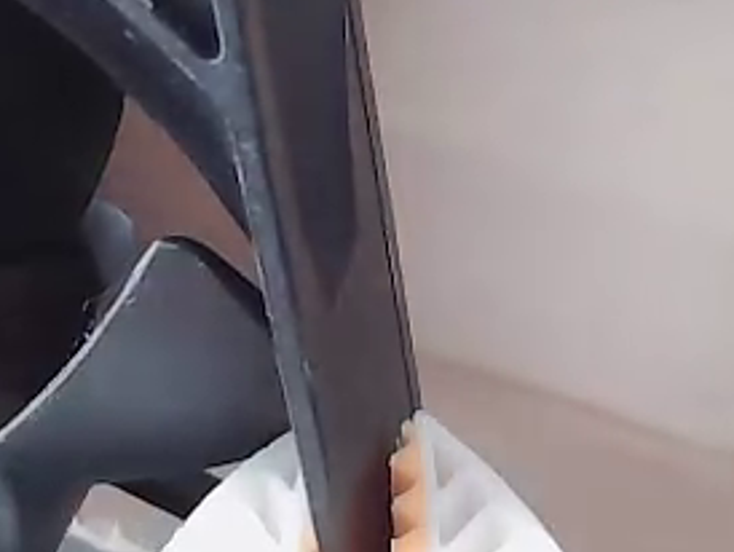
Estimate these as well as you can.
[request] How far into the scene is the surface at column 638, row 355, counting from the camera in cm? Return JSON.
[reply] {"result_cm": 25.7}
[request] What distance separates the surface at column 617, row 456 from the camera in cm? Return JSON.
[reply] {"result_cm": 25.9}
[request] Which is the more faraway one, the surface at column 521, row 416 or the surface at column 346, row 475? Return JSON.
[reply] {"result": "surface at column 521, row 416"}
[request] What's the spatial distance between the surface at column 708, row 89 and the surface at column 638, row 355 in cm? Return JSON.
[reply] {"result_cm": 4.9}
